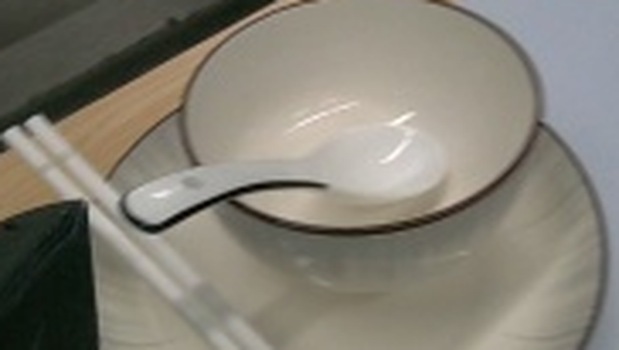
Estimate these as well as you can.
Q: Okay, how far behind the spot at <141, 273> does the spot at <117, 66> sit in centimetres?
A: 118.1
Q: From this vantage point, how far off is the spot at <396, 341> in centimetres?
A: 24.6
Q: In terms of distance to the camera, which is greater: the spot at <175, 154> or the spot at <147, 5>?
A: spot at <147, 5>
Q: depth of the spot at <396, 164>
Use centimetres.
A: 26.8
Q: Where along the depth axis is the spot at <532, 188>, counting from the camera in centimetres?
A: 26.7
